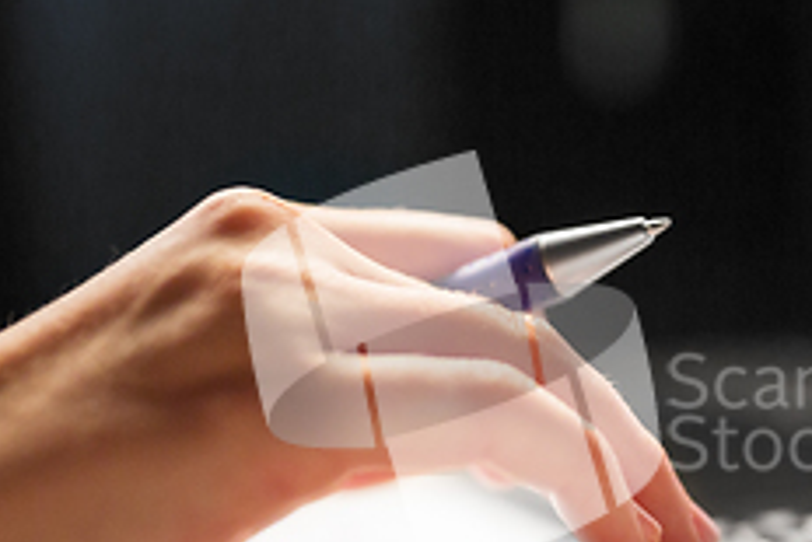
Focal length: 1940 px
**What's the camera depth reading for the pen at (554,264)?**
43.3 centimetres

